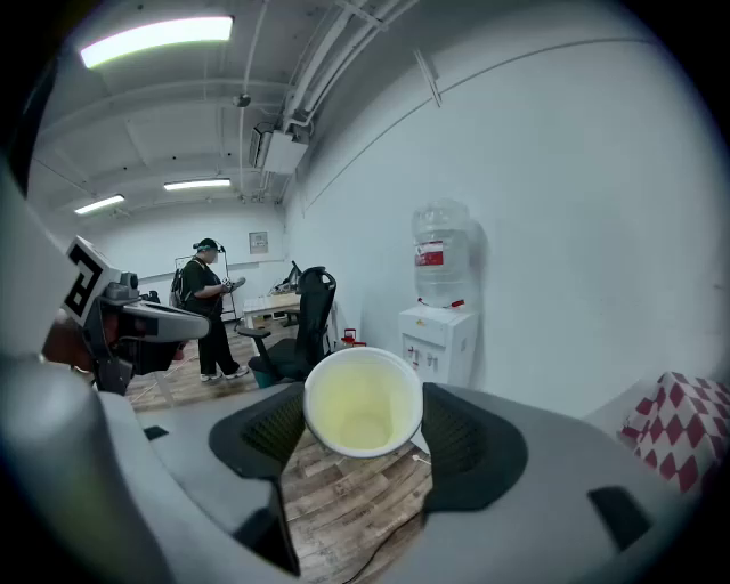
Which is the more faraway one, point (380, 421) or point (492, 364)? Point (492, 364).
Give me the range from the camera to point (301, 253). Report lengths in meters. 2.703 m.
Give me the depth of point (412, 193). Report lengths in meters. 0.938 m.
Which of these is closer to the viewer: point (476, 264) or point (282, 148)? Point (476, 264).
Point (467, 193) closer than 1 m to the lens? Yep.
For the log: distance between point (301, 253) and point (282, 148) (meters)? 1.570 m.
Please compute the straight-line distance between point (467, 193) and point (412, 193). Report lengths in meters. 0.347 m.
